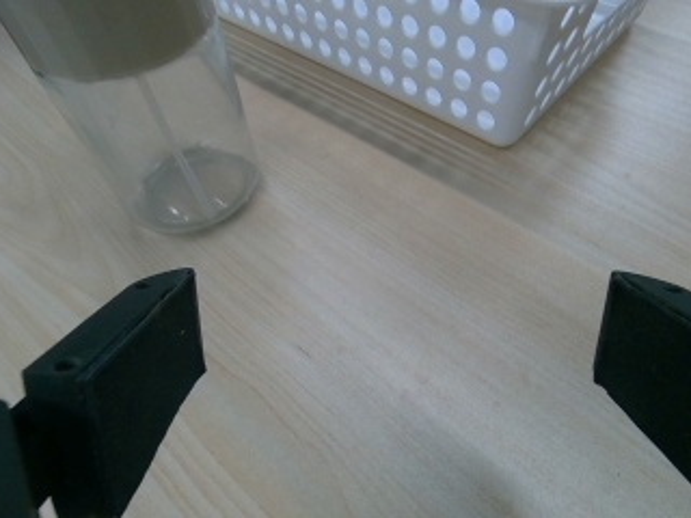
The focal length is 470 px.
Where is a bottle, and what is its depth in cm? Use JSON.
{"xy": [126, 57], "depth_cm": 13.2}
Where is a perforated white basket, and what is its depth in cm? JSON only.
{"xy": [480, 59], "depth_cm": 18.8}
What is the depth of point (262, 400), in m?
0.158
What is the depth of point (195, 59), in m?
0.146
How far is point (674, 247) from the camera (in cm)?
18.6
